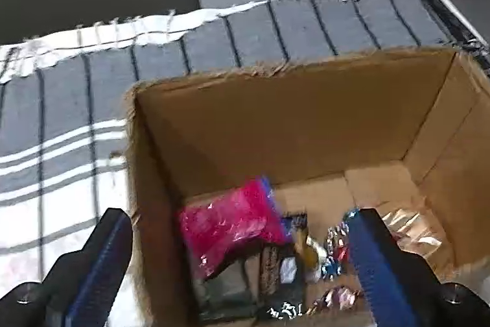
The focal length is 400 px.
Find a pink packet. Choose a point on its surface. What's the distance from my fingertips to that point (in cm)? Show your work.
Where the fingertips would meet: at (239, 217), depth ≈ 13.1 cm
Pink packet: at (243, 215), depth ≈ 28.4 cm
Forward = object depth - fingertip depth = 28.4 - 13.1 = 15.3 cm
Right of the fingertips ≈ 0.2 cm
Down from the fingertips ≈ 3.9 cm
Total distance = √(forward² + right² + down²) = √(15.3² + 0.2² + 3.9²) = 15.8 cm
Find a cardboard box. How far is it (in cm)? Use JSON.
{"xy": [383, 130], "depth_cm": 31.5}
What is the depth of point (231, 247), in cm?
27.6
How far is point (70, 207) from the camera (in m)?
0.347
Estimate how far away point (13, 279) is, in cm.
29.7
